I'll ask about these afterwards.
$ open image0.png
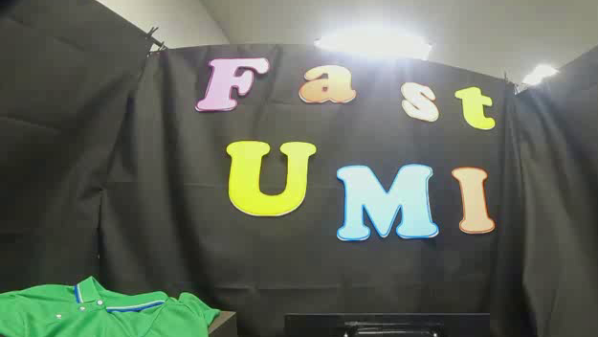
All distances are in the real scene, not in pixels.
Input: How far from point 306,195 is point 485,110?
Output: Around 37.3 in, point to point.
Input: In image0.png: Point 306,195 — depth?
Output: 44.3 in, roughly.
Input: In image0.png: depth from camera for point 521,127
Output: Its depth is about 46.5 in.
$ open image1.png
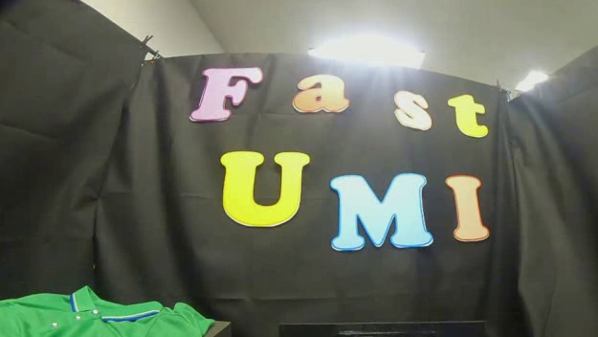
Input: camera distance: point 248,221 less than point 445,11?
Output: yes
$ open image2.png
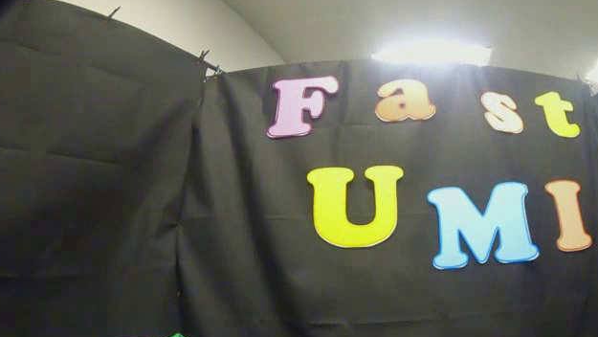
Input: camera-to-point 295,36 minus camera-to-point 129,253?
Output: 75.0 in behind.
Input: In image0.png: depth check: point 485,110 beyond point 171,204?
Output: yes
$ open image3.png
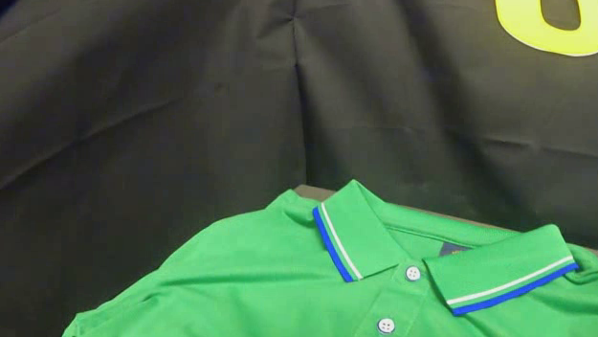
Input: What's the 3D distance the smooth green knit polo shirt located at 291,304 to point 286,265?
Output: I'd say 1.4 in.
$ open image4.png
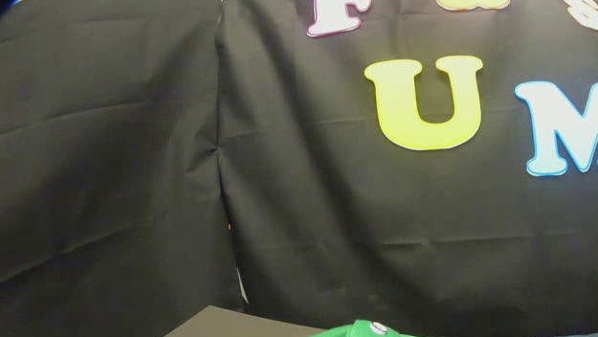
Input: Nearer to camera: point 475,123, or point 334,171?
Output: It looks like point 475,123 is nearer.
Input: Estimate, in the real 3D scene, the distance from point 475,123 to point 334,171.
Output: Estimated: 16.9 in.
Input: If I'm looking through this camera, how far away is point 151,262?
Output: About 28.8 in.
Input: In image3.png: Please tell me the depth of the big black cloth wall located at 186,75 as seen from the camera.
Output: I'd say 22.8 in.
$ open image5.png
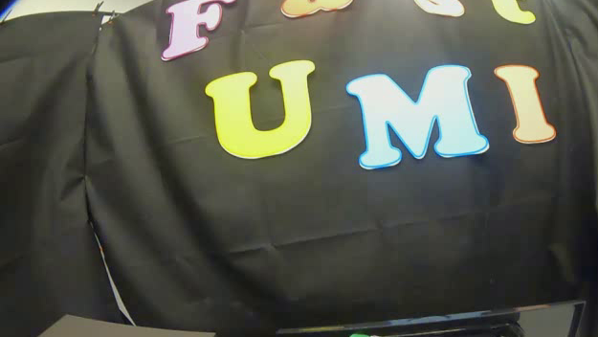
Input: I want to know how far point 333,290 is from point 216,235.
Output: Looks like 15.9 in.
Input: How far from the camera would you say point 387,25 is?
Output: 33.9 in or so.
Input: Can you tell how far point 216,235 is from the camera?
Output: Roughly 36.4 in.
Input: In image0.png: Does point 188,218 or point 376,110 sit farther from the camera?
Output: I'd go with point 376,110.
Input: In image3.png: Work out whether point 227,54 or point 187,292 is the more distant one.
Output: It would be point 227,54.
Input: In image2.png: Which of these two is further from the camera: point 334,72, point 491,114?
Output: Looks like point 334,72.
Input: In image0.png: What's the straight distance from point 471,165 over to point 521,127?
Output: About 15.3 in apart.
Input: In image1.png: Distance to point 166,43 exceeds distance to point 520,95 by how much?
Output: 27.1 in more distance.
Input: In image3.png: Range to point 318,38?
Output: I'd estimate 28.7 in.
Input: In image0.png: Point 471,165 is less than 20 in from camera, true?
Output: no
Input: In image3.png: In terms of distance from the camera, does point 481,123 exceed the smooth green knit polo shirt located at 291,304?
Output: yes
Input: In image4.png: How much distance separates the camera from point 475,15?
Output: It's roughly 30.0 in from the lens.
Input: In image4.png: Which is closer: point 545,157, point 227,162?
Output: Should be point 545,157.
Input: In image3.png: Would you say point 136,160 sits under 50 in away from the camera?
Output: yes
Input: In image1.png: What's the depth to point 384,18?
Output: About 95.8 in from the camera.
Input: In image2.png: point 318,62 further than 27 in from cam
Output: yes
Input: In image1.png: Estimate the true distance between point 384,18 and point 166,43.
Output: Looks like 69.1 in.
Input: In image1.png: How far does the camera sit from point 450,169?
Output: The camera is 45.3 in from point 450,169.
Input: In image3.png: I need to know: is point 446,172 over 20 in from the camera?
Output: yes
